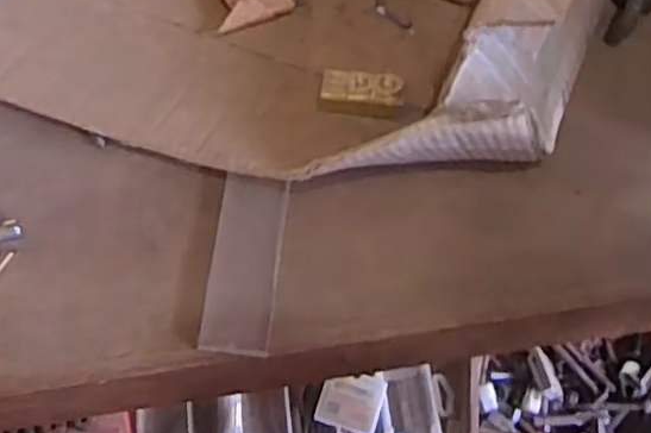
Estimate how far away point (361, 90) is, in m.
0.300
